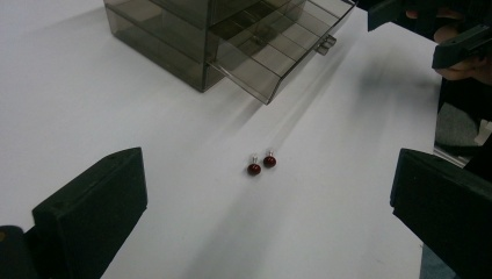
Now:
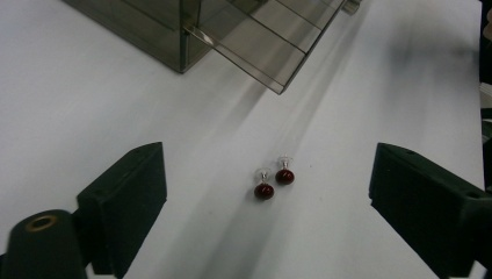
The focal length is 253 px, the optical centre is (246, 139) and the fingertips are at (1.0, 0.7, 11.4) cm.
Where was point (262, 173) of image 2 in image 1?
[253, 157]
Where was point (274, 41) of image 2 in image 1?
[268, 74]
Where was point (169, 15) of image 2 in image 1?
[197, 53]
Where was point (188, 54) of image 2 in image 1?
[208, 79]
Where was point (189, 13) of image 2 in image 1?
[210, 52]
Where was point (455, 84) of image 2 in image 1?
[416, 107]
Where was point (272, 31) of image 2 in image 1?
[267, 68]
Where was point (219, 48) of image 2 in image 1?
[230, 76]
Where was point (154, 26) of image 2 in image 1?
[186, 60]
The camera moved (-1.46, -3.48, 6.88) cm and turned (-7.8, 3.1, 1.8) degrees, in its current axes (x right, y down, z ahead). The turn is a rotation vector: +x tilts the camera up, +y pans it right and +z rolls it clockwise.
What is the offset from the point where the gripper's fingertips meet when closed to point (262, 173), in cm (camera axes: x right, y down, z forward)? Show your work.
In image 1: (253, 157)
Lens distortion: small
Without the rotation = (253, 157) rotated by (7.8, -3.1, -1.8) degrees = (239, 122)
Shift in y = 122 - 173 = -51 px
Pixels from centre = 122 - 139 = -17 px
Depth = (focal length · move down - pixels from centre · move ahead) / shift = (253 · (-3.48) - (-17) · 6.88) / (-51) = (-880.44 - (-116.96)) / (-51) = -763.48 / (-51) = 15.0 cm
Right of the camera = (x - centre x) · depth / focal length = (262 - 246) · 15.0 / 253 = 0.9 cm
Down from the camera = (y - centre y) · depth / focal length = (173 - 139) · 15.0 / 253 = 2.0 cm
Offset = (right, down, depth) - fingertips = (0.9, 2.0, 15.0) - (1.0, 0.7, 11.4) = (-0.1, 1.3, 3.6) cm
Between the fingers? no
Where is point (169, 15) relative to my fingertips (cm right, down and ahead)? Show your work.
In image 1: (197, 53)
Lens distortion: small
Without the rotation = (197, 53) rotated by (7.8, -3.1, -1.8) degrees = (176, 13)
Shift in x = 176 - 169 = 7 px, too small to triangulate
Depth by eye ≈ 14.3 cm
Right of the camera = (x - centre x) · depth / focal length = (169 - 246) · 14.3 / 253 = -4.4 cm
Down from the camera = (y - centre y) · depth / focal length = (15 - 139) · 14.3 / 253 = -7.0 cm
Offset = (right, down, depth) - fingertips = (-4.4, -7.0, 14.3) - (1.0, 0.7, 11.4) = (-5.4, -7.7, 2.9) cm
Between the fingers? no
